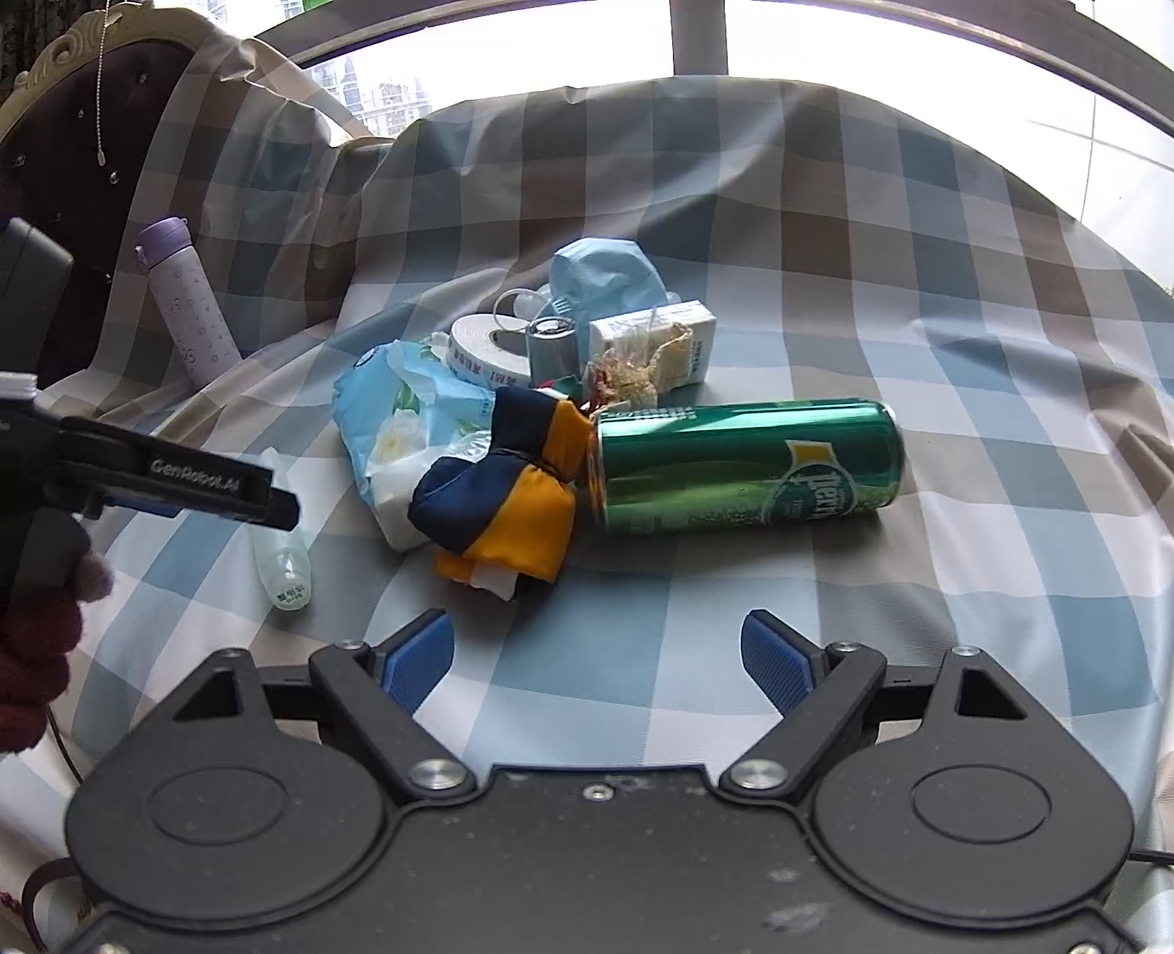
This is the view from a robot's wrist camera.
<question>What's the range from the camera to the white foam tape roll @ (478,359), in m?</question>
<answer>Around 0.30 metres.</answer>
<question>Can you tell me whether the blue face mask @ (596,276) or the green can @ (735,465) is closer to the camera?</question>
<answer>The green can.</answer>
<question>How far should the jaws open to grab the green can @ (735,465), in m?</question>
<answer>Around 0.05 metres.</answer>
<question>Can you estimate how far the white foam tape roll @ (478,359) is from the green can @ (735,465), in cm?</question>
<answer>Around 16 centimetres.</answer>
